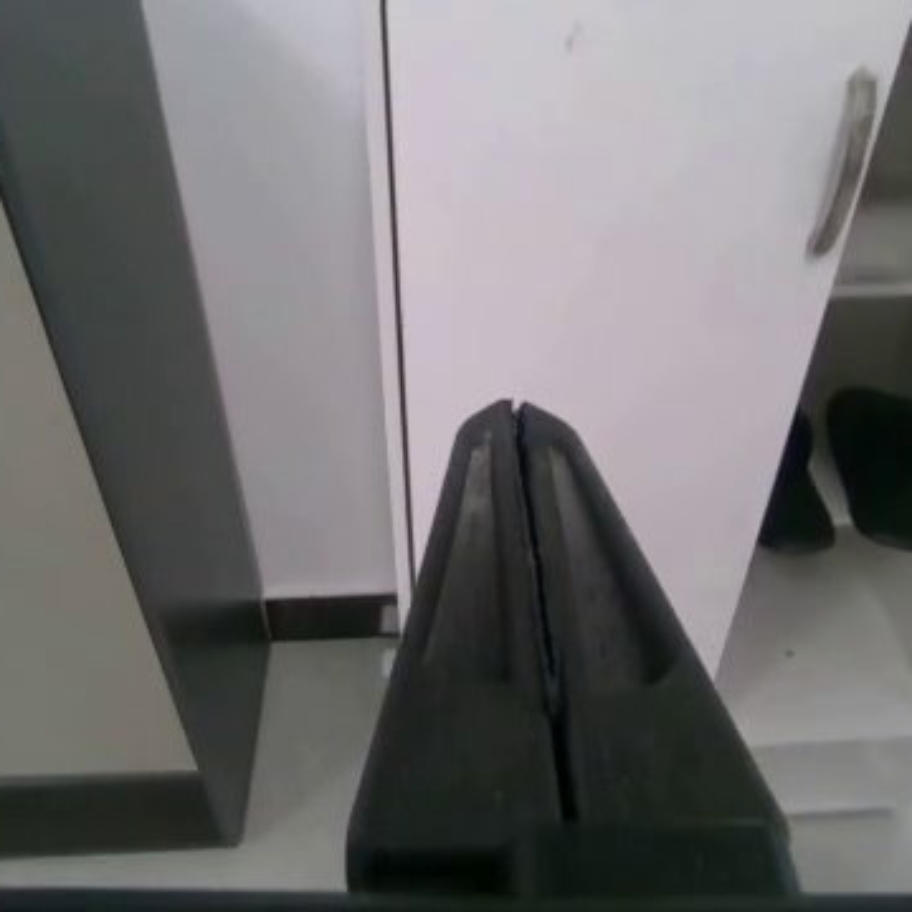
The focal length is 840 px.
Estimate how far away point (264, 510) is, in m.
0.871
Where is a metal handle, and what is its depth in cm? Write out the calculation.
Position in the image: (860, 117)
Edge pixels: (824, 255), (869, 72)
Size in pixels = sqrt((869 - 824)**2 + (255 - 72)**2) = 188 px
True size ~ 8.7 cm
Depth = focal length * true size / size in pixels = 840 * 8.7 / 188 = 38.9 cm
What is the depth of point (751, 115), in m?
0.389
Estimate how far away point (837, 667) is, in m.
0.790
